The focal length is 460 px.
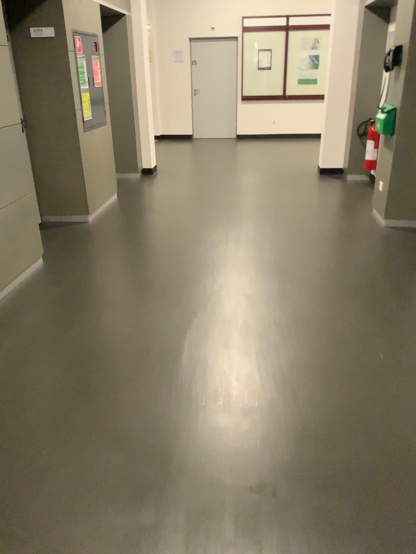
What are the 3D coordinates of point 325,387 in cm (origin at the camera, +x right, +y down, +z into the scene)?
(57, 57, 224)

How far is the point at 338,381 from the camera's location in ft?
7.49

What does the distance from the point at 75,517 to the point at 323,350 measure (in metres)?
1.50

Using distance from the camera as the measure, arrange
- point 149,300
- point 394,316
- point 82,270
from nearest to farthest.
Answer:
point 394,316 → point 149,300 → point 82,270

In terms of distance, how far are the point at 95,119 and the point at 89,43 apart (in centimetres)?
72

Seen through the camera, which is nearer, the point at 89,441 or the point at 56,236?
the point at 89,441

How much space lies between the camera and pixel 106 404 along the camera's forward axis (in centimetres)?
214

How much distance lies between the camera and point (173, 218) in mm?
4750

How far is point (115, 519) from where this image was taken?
1.59 metres

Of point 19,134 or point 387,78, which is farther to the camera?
point 387,78

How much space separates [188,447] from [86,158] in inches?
138

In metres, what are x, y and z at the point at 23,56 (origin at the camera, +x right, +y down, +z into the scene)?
(-1.65, -1.93, 4.13)

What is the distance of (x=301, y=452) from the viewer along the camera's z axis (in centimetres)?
186

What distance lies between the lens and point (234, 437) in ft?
6.34

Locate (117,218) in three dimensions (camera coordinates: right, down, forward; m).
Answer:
(-0.94, -0.55, 4.80)

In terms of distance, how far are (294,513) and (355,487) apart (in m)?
0.27

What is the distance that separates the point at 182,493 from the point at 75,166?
3.56 meters

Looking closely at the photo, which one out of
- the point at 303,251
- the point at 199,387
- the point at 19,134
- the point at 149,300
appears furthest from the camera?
the point at 303,251

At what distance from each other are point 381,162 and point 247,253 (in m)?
1.81

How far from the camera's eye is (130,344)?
262 centimetres

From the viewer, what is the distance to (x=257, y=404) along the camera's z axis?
2123mm

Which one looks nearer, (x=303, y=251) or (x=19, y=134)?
(x=19, y=134)

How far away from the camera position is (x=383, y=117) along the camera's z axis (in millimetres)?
4422
